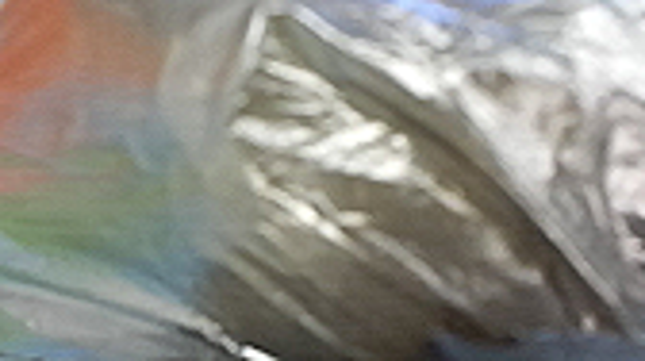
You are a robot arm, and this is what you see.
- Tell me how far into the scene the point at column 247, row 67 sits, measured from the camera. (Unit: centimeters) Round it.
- 23 centimeters
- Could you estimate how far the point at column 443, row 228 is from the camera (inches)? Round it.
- 10 inches
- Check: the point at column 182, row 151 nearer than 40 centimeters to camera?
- yes
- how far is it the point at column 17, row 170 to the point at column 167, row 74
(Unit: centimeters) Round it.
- 11 centimeters
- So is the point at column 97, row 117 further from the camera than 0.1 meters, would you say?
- yes
